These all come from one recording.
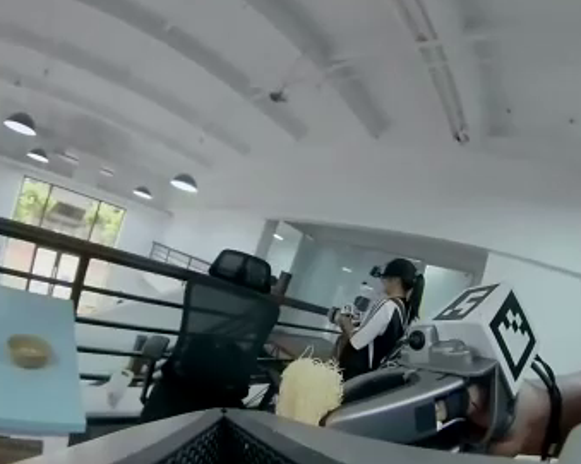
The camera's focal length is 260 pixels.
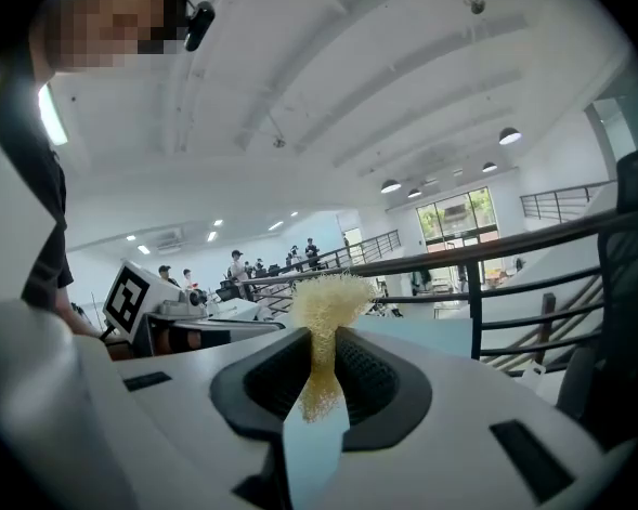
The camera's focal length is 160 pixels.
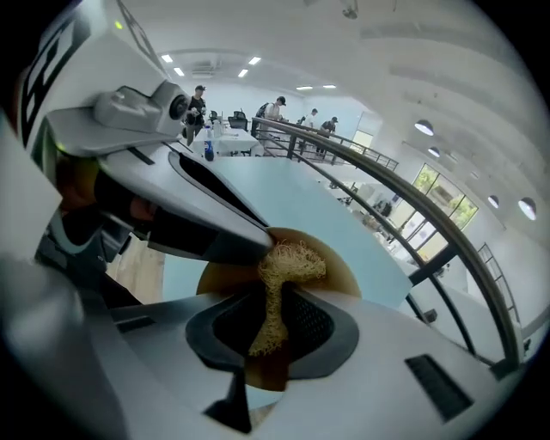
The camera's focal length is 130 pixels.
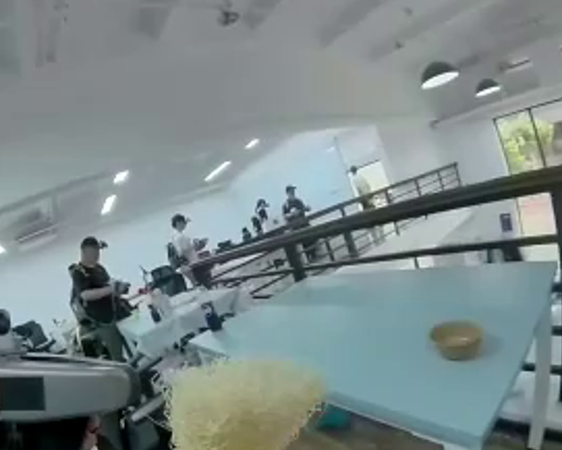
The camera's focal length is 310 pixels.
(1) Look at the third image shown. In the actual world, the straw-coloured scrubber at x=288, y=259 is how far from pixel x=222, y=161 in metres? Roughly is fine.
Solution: Around 1.0 metres, point to point.
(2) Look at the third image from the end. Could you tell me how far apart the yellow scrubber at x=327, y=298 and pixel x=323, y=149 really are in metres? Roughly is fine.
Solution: 4.6 metres
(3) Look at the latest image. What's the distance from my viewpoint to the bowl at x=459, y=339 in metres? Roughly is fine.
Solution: Approximately 0.6 metres.
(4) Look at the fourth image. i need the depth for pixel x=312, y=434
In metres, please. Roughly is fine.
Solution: Around 1.5 metres.
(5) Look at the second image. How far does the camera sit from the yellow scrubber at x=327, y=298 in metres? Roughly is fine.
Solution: 0.1 metres, roughly.
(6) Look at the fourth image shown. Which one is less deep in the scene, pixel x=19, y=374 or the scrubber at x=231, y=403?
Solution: That would be the scrubber at x=231, y=403.
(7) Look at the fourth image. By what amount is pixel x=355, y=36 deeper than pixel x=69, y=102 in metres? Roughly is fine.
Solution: Estimated 2.1 metres.
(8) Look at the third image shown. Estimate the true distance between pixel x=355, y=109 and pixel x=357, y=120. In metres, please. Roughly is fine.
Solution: Approximately 0.4 metres.
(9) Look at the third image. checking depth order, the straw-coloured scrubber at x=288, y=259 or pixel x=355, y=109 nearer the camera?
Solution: The nearer one is the straw-coloured scrubber at x=288, y=259.
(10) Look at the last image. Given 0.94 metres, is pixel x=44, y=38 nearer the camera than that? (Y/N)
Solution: N
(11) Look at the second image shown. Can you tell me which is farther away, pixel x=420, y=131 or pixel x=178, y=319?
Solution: I'd go with pixel x=420, y=131.
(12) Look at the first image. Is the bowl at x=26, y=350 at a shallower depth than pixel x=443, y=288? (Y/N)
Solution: Y
